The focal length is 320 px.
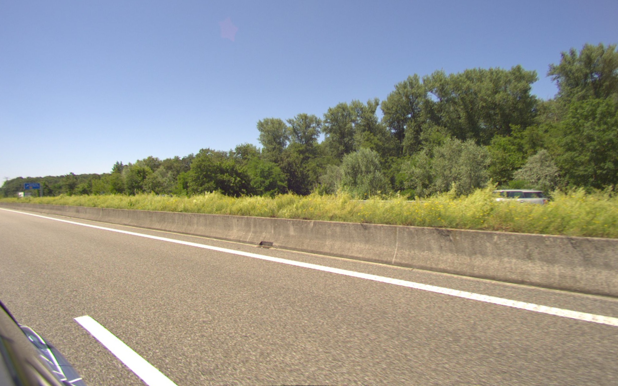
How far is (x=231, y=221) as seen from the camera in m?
10.9

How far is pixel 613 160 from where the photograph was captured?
3714 cm

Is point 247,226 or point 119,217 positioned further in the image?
point 119,217

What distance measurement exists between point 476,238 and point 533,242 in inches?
33.4

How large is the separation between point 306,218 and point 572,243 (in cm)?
564

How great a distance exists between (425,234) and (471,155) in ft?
111

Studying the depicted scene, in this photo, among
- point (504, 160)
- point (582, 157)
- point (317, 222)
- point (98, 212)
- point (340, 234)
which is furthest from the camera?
point (504, 160)

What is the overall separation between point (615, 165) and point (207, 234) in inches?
1735

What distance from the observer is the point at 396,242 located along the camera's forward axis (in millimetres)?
6906

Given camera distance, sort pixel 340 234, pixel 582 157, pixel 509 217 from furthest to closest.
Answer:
pixel 582 157
pixel 340 234
pixel 509 217

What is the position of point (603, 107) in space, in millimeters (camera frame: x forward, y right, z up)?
(36370, 33927, 9261)

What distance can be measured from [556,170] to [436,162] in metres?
18.9

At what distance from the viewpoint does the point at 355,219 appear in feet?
27.1

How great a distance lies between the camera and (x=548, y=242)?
526 centimetres

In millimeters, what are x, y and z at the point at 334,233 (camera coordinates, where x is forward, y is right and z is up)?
(8040, 754, -998)

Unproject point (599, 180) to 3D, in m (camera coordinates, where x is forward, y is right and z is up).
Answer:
(38.92, 35.77, 1.38)

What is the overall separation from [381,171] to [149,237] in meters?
28.4

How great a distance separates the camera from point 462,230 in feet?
19.9

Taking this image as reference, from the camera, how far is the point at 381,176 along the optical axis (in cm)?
3404

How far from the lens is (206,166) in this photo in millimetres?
58245

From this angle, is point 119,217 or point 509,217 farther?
point 119,217

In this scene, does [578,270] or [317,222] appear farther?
[317,222]

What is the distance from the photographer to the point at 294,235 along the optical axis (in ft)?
29.3
